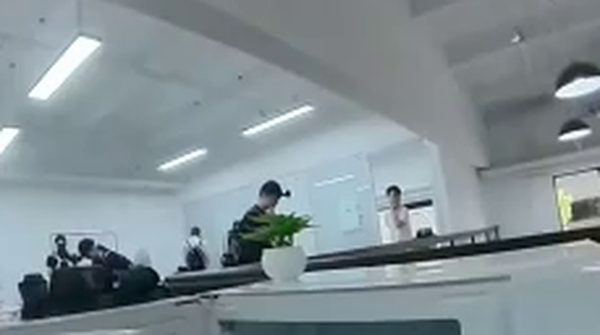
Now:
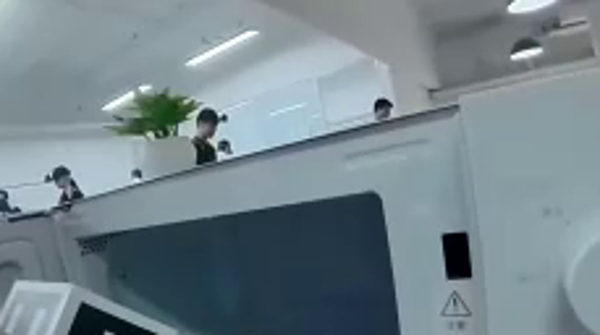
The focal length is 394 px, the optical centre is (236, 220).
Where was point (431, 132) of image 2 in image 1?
[491, 288]
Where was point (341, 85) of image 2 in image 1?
[391, 160]
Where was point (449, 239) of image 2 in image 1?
out of view
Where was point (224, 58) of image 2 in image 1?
[279, 130]
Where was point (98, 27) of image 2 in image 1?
[164, 93]
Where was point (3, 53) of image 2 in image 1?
[74, 108]
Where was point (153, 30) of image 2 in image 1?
[215, 99]
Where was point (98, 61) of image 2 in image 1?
[159, 123]
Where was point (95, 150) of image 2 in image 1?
[148, 206]
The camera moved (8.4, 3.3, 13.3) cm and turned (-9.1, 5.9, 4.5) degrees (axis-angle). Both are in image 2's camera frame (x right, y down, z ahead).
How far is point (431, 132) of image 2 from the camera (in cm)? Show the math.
Same point in image 1: (491, 288)
Lens distortion: too large to triangulate
Depth ≈ 16.8 cm
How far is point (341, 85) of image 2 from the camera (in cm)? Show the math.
Same point in image 1: (391, 160)
Lens distortion: too large to triangulate
Depth ≈ 475.0 cm
